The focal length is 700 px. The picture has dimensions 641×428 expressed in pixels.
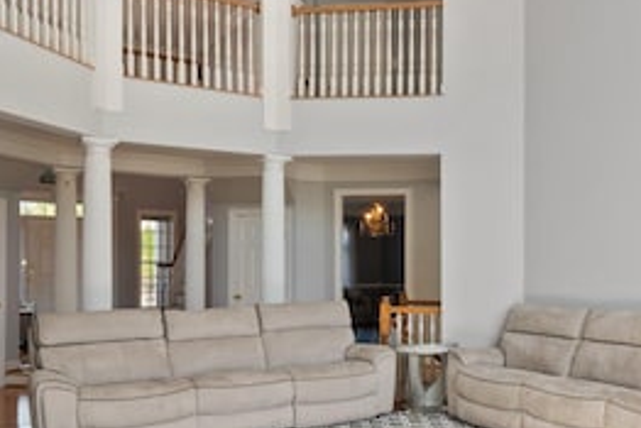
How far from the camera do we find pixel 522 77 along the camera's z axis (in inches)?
251

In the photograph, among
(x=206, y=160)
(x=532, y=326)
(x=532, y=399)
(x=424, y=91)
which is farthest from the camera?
(x=206, y=160)

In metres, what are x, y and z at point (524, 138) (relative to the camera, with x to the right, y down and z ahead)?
(1.91, -0.70, 6.31)

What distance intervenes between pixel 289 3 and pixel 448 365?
3.76m

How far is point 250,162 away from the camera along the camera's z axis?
833 cm

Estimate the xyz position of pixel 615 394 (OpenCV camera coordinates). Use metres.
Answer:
(1.86, 1.14, 4.11)

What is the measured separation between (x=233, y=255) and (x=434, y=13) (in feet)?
15.2

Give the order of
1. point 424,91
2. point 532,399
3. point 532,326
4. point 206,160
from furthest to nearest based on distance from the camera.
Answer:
point 206,160, point 424,91, point 532,326, point 532,399

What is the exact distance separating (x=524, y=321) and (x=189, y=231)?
489 centimetres

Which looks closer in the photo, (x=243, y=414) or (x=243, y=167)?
(x=243, y=414)

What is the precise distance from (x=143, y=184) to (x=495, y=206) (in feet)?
20.7

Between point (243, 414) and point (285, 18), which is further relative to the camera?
point (285, 18)

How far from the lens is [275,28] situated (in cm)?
692

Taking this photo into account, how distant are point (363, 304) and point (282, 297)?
623 centimetres

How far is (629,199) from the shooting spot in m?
5.24

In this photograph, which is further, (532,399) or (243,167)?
(243,167)

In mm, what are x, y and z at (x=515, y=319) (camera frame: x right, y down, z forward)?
(1690, 908, 5804)

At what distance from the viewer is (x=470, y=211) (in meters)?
6.42

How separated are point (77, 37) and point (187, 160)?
8.91 feet

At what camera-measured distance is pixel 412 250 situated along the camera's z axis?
898 centimetres

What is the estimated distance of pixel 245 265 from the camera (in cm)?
996

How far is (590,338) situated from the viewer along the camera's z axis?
4997 mm

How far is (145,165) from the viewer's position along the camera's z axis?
8.46 meters
